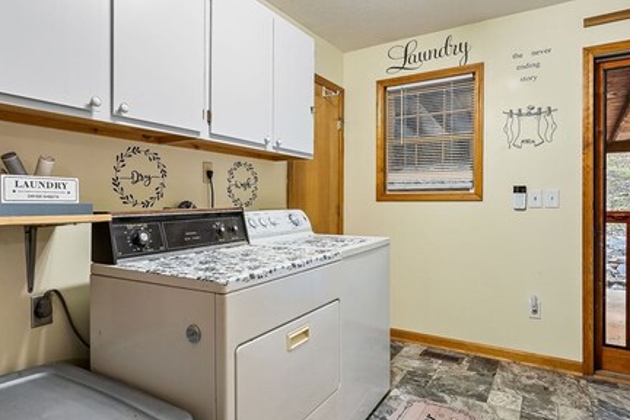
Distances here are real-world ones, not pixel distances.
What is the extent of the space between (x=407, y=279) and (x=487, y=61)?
5.96ft

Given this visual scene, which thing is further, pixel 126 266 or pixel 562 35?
pixel 562 35

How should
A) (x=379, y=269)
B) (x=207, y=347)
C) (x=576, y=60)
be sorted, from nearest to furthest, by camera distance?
(x=207, y=347), (x=379, y=269), (x=576, y=60)

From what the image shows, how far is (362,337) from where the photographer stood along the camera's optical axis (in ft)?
6.73

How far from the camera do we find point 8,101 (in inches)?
42.8

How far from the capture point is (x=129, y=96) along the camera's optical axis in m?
1.38

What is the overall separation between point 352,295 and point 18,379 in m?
1.30

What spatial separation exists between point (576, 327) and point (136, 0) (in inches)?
125

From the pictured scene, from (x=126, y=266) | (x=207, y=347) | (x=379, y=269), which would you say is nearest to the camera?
(x=207, y=347)

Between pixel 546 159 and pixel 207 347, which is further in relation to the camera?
pixel 546 159

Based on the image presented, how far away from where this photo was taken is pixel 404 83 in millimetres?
3318

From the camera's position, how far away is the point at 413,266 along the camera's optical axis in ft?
11.0

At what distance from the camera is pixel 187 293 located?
119 cm

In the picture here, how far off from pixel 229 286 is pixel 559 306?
259 cm

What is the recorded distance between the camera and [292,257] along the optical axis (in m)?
1.56

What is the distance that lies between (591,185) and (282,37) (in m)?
2.23

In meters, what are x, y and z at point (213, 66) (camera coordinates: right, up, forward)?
(-0.45, 0.63, 1.71)

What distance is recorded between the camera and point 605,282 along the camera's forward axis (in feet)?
9.31

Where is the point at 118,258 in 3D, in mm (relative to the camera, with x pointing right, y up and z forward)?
(-679, -165, 1388)

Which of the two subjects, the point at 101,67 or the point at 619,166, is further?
the point at 619,166

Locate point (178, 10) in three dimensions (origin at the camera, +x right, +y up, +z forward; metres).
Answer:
(-0.54, 0.79, 1.53)

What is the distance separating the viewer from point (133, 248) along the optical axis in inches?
56.9

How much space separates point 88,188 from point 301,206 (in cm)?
164
